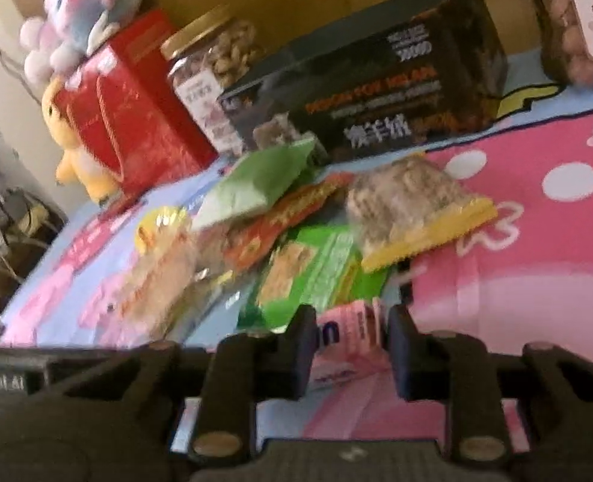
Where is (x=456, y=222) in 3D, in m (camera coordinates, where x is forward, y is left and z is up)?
(0.186, -0.069, 0.008)

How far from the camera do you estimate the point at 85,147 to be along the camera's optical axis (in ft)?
1.924

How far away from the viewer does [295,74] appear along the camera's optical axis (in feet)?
0.952

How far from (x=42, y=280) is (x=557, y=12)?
0.705 m

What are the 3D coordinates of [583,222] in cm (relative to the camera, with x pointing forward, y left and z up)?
(15.5, -11.6, 0.6)

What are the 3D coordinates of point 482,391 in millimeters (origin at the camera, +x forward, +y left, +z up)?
(70, -31, -27)

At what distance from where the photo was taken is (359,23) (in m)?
0.352

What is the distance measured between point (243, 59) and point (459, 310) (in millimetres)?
347

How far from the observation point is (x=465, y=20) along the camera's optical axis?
24.2 centimetres

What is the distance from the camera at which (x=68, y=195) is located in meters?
0.867

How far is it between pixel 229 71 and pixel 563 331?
1.240 feet

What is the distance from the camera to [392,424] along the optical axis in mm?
148

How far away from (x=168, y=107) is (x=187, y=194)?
0.106m

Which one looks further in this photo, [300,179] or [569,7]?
[300,179]

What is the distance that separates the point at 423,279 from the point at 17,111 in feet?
3.003

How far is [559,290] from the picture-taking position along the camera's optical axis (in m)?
0.143

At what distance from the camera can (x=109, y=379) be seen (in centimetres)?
7.9

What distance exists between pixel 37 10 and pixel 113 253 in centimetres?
51.9

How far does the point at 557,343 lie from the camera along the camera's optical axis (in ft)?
0.425

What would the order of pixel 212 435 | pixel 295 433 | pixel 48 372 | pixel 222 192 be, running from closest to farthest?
pixel 212 435
pixel 48 372
pixel 295 433
pixel 222 192

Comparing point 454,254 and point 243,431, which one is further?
point 454,254

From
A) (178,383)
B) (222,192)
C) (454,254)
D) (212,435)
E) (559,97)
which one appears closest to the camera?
(212,435)

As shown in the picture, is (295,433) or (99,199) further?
(99,199)
